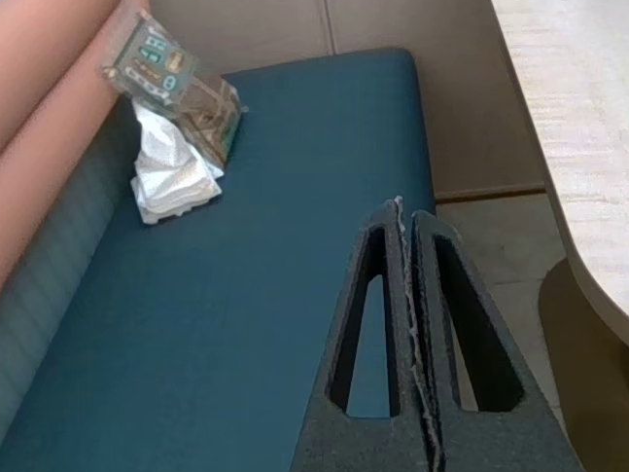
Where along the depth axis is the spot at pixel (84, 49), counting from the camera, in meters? 1.052m
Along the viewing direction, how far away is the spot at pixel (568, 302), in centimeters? 132.5cm
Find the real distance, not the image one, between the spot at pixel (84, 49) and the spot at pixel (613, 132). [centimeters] 86.3cm
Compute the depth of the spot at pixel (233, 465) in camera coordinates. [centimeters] 71.2cm
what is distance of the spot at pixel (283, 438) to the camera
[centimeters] 72.1cm
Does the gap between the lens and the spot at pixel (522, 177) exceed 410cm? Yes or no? No
